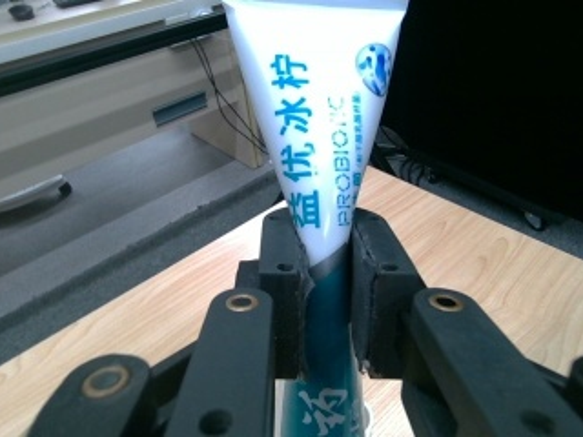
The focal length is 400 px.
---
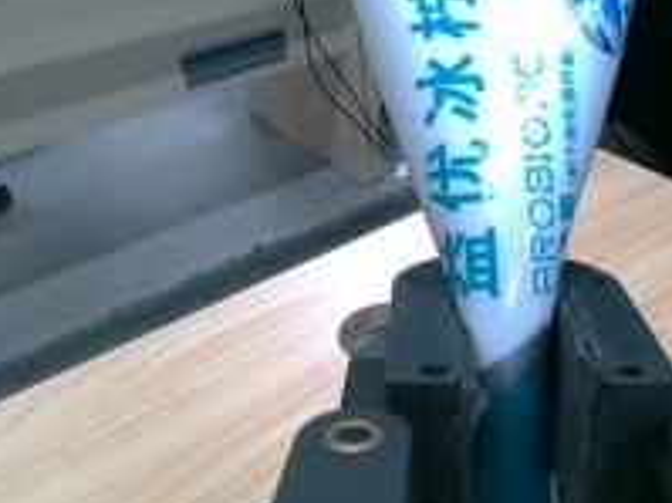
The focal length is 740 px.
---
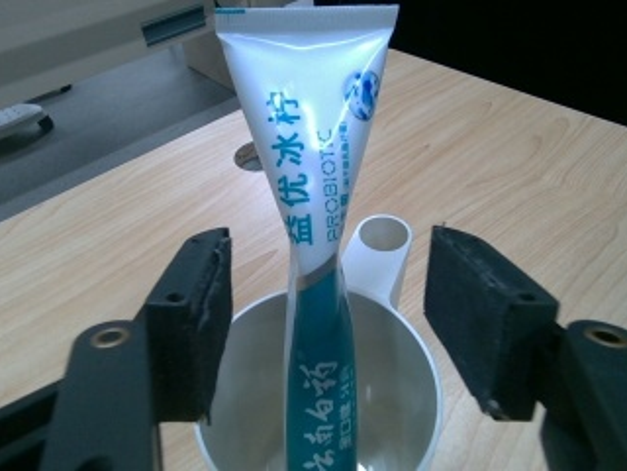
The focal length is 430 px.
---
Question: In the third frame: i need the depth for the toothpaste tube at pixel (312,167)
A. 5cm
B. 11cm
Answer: B. 11cm

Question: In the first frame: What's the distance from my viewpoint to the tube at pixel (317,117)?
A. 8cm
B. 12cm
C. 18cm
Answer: A. 8cm

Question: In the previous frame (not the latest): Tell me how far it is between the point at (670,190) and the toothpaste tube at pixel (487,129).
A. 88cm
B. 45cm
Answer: B. 45cm

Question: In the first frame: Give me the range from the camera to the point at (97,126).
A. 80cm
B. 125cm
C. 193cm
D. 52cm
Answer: B. 125cm

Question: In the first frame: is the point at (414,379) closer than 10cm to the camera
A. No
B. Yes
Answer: B. Yes

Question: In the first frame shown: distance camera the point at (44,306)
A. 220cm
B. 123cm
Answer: B. 123cm

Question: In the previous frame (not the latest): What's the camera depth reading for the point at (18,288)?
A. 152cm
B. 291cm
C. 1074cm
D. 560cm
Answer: A. 152cm

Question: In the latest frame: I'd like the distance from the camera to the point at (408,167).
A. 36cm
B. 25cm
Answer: A. 36cm

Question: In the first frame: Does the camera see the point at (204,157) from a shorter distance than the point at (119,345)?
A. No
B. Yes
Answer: A. No

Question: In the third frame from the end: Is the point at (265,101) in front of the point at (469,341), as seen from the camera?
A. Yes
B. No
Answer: B. No

